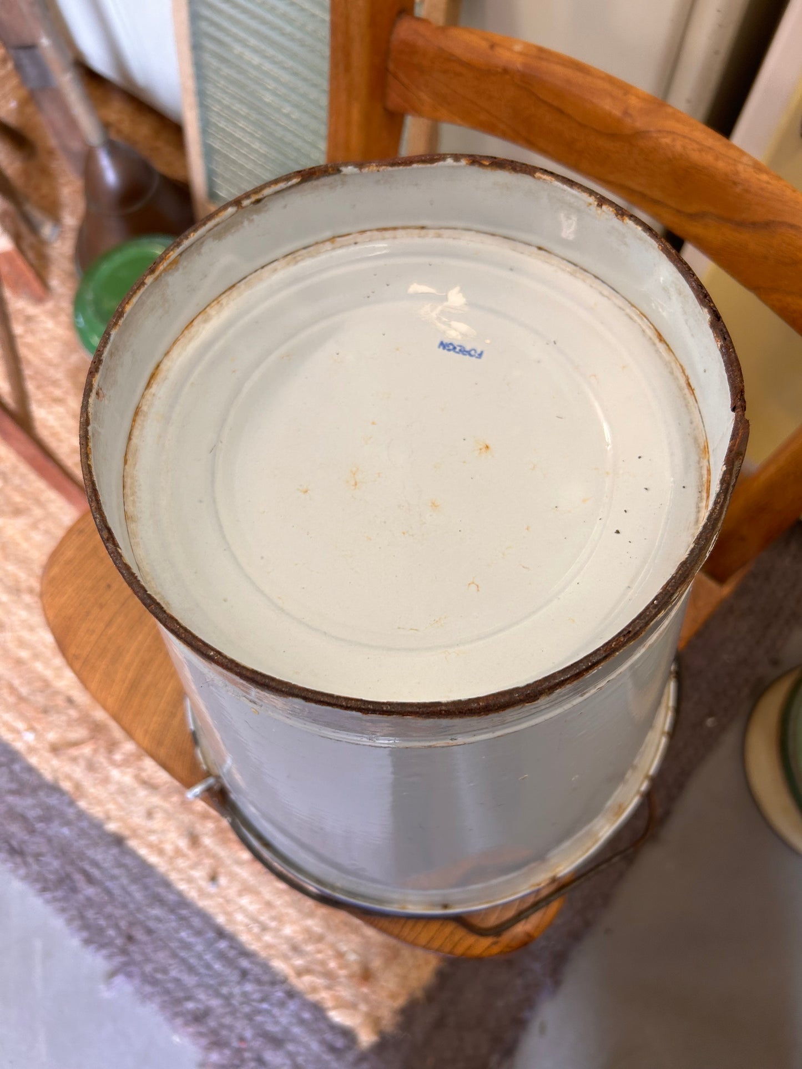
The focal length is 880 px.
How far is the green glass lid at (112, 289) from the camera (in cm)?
120.7
